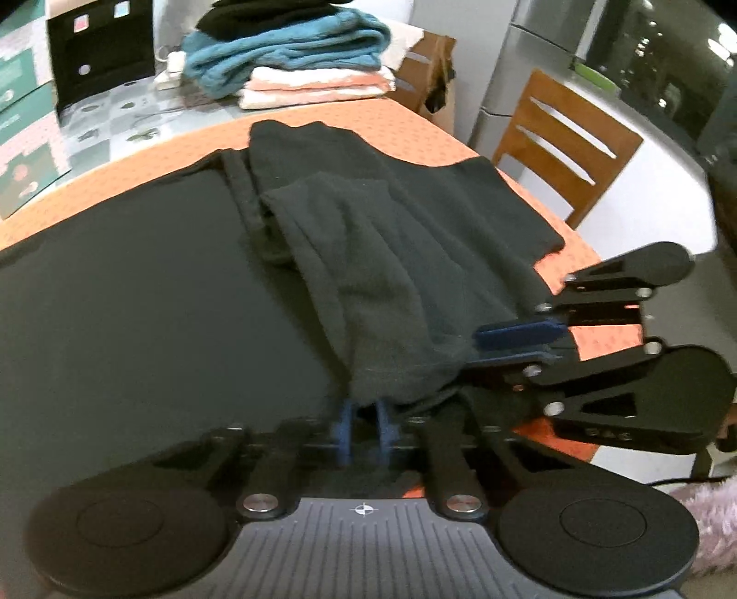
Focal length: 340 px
Q: Depth reading at pixel [440, 184]? Tell me briefly.
A: Looks like 0.374 metres.
Q: Depth reading at pixel [429, 88]? Tell me briefly.
A: Looks like 0.871 metres.
Q: Depth reading at pixel [471, 132]? Tell me briefly.
A: Looks like 1.158 metres.
Q: Depth reading at pixel [571, 102]? Tell me briefly.
A: Looks like 0.748 metres.
Q: Depth reading at pixel [357, 328]? Tell me briefly.
A: Looks like 0.202 metres.
